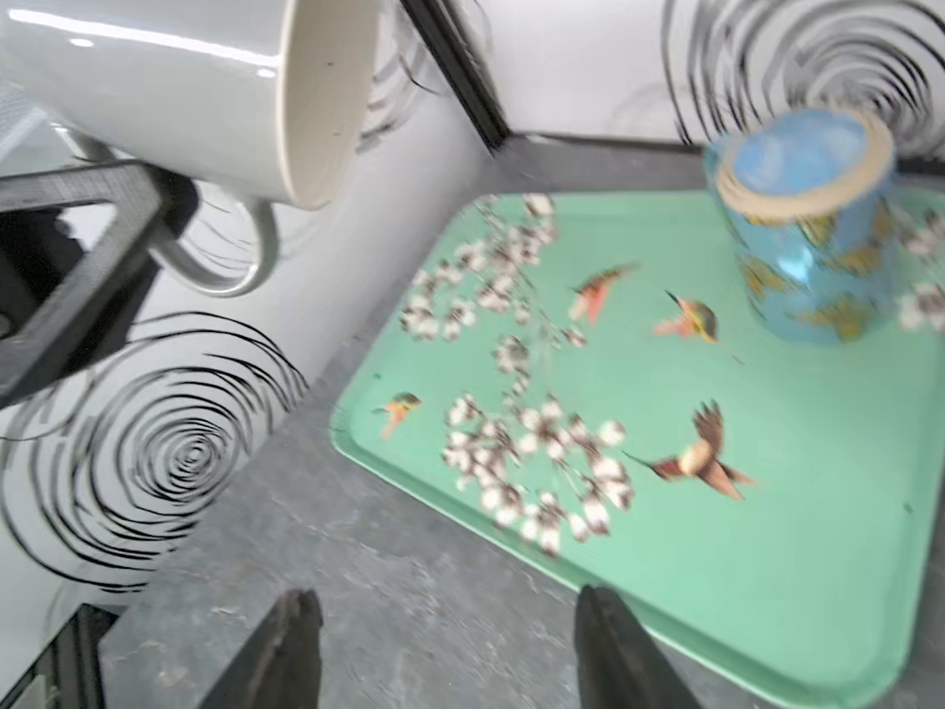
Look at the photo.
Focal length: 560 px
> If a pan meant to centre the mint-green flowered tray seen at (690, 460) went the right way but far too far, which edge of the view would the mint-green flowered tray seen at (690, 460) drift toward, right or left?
left
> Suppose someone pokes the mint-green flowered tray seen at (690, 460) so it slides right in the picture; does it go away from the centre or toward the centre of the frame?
away from the centre
